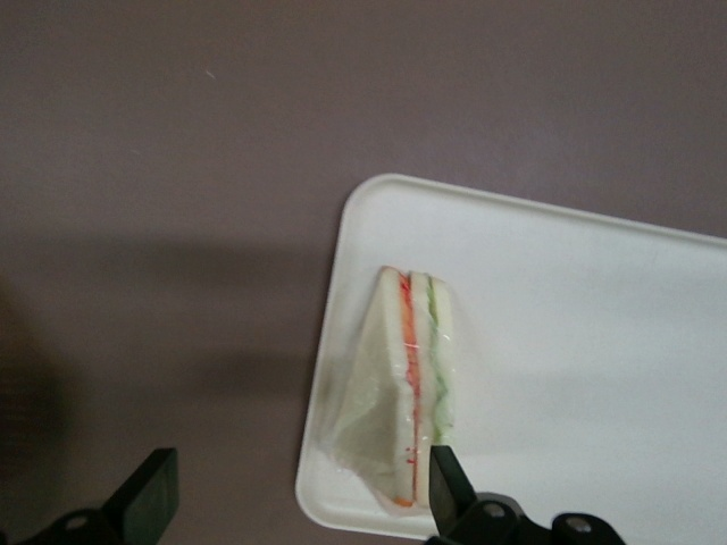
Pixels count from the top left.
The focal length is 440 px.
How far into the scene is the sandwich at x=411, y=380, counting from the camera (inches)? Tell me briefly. Looking through the camera, the sandwich at x=411, y=380 is about 10.7 inches away.
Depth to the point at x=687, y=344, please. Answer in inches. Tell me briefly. The point at x=687, y=344 lies at roughly 13.1 inches from the camera.
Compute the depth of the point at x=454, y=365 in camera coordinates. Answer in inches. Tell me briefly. Along the camera's viewing axis, the point at x=454, y=365 is 12.9 inches out.
